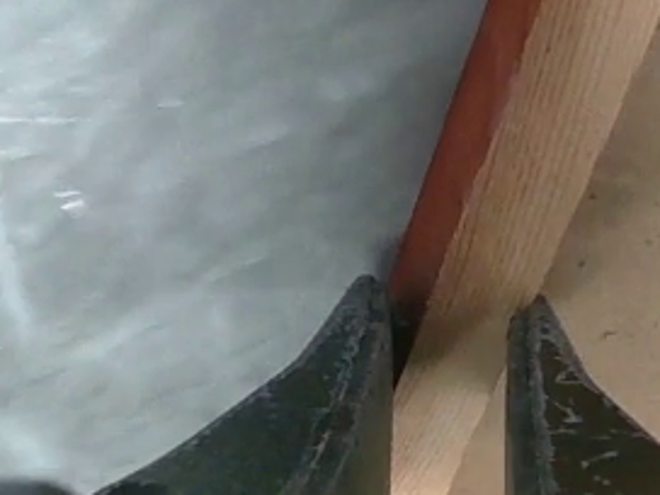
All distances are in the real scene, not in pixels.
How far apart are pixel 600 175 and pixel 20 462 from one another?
0.102 meters

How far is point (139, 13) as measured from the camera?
129mm

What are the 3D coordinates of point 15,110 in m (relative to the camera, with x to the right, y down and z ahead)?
(-0.038, -0.017, 0.137)

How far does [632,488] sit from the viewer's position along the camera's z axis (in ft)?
0.257

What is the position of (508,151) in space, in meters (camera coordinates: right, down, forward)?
(0.022, -0.012, 0.124)

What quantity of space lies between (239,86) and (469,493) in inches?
3.15

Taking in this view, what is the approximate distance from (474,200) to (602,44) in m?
0.025

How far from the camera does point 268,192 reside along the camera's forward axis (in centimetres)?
14.6

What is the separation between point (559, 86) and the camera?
4.69 inches

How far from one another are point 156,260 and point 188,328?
1.3 centimetres

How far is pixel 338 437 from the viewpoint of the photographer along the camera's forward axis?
9.3 cm

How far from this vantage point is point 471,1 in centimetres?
13.0

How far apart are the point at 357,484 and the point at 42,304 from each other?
0.252ft

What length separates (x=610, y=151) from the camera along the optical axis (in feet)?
0.447

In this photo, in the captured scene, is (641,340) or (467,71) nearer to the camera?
(467,71)

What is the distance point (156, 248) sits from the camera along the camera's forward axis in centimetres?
15.1

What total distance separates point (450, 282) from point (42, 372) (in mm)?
65

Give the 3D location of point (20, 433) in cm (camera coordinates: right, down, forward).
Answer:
(-4.6, 2.8, 17.2)

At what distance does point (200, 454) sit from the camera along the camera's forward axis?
90 mm
